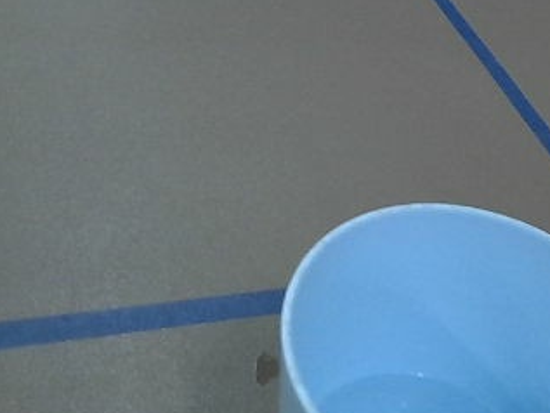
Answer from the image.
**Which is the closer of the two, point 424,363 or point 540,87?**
point 424,363

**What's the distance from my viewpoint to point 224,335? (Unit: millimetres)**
247 millimeters

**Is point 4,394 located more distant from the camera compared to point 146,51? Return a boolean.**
false

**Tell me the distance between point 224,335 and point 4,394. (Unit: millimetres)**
62 millimeters

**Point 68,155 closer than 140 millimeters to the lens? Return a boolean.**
false

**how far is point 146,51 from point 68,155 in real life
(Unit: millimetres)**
78 millimeters

